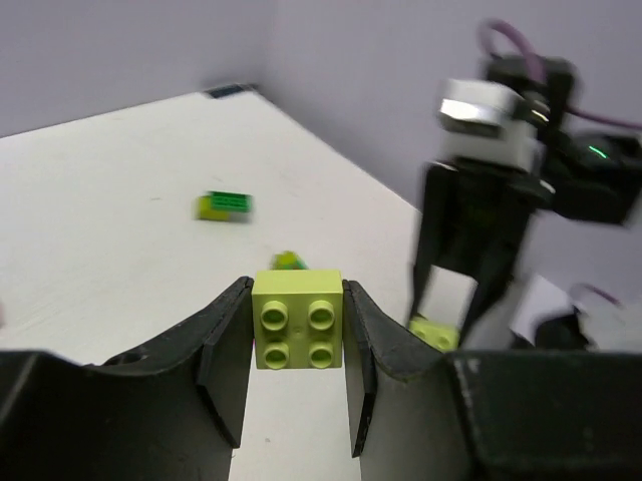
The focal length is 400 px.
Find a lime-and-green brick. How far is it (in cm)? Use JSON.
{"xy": [297, 305], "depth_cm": 13.4}
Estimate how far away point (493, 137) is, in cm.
25.4
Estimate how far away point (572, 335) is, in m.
0.457
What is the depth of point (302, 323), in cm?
13.6
